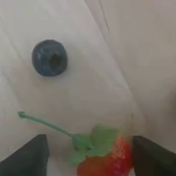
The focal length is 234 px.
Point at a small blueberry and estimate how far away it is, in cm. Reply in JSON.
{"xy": [48, 58], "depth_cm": 9.7}
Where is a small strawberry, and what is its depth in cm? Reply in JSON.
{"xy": [104, 162], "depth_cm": 9.6}
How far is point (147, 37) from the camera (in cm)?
10.7
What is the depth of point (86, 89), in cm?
10.9
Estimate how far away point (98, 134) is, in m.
0.104
